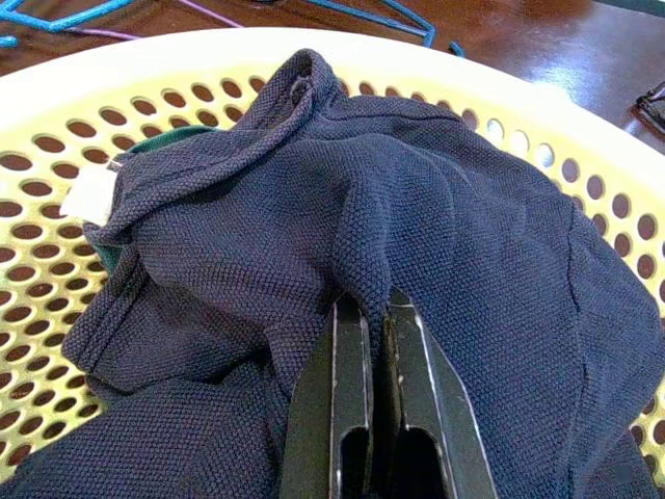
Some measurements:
### For this image, is the navy garment near (x=343, y=229) less than 2 inches away from the camera? Yes or no?
no

